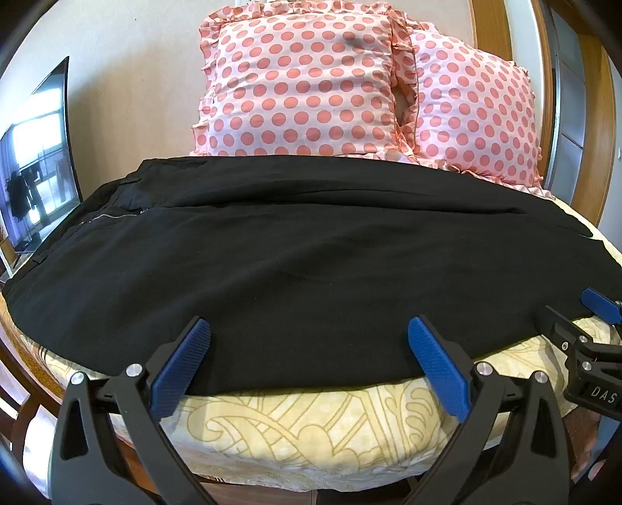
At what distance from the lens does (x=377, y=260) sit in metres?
0.16

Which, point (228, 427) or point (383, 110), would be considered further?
point (383, 110)

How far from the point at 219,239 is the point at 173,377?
12.5 centimetres

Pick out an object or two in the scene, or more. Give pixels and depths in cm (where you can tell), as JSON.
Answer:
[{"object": "yellow patterned bed sheet", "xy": [303, 427], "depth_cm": 7.4}, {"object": "TV screen", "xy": [35, 163]}]

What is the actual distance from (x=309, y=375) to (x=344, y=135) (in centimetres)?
43.7

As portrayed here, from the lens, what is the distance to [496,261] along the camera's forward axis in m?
0.16

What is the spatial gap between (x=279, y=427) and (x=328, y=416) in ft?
0.07

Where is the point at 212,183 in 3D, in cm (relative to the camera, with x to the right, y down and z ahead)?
(-12.4, -9.0, 27.6)

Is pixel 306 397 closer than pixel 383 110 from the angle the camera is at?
Yes

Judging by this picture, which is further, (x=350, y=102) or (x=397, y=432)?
(x=350, y=102)

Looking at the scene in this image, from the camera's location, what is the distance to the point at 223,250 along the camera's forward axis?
0.548 ft

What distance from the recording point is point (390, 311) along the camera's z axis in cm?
12.5

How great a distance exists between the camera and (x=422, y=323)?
9.8cm

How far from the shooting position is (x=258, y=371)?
0.09m

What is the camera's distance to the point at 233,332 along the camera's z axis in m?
0.11

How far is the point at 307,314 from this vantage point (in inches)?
4.81

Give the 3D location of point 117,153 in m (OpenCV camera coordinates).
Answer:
(-0.655, -0.340, 0.556)

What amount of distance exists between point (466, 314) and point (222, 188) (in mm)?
246
